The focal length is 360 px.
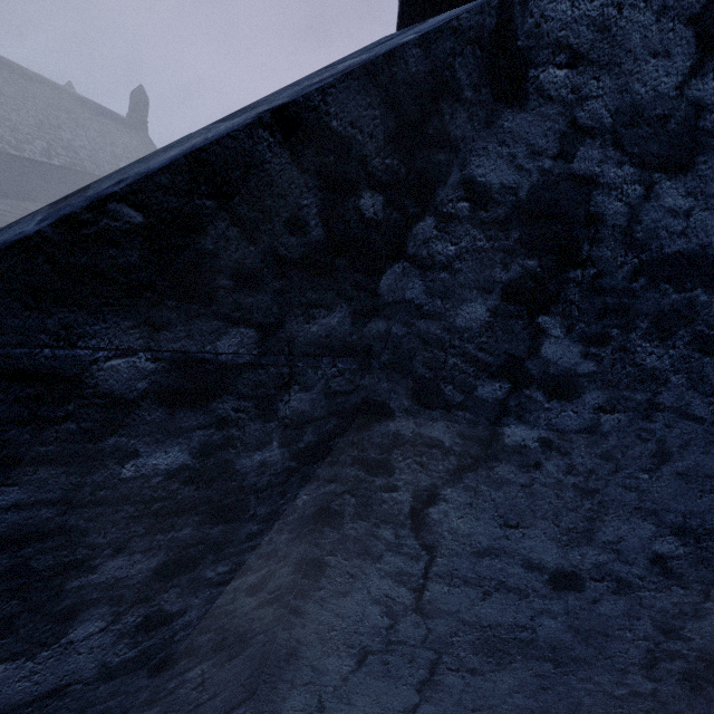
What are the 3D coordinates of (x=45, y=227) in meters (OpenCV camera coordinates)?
(-0.64, -0.27, 0.74)

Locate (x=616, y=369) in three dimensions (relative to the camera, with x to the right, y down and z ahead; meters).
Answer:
(1.10, 0.05, 1.51)

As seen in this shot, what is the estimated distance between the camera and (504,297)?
1.43 metres

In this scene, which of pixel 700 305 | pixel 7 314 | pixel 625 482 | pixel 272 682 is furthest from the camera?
pixel 272 682

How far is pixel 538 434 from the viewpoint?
1.62m

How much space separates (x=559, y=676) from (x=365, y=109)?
3002 millimetres

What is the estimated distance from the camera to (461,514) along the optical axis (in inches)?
69.6

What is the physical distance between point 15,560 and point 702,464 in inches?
104

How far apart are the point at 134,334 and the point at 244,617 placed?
5.36 ft

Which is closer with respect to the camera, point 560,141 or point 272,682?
point 560,141

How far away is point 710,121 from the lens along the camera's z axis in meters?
1.22

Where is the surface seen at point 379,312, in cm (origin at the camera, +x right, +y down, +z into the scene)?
(9, -18, 144)

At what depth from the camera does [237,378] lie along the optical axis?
3.91 ft

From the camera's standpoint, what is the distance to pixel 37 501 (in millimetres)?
1009

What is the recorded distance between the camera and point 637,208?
4.31ft

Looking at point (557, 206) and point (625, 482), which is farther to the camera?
point (625, 482)

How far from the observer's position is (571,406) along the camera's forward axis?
157 cm

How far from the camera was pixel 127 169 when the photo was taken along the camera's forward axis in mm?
1109

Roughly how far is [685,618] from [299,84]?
310cm

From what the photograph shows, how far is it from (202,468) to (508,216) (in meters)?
1.44

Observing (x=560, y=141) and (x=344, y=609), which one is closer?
(x=560, y=141)

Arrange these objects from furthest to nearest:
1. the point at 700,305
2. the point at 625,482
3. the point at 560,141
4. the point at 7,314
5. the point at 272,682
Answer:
the point at 272,682, the point at 625,482, the point at 700,305, the point at 560,141, the point at 7,314

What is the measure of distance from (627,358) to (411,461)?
102 cm
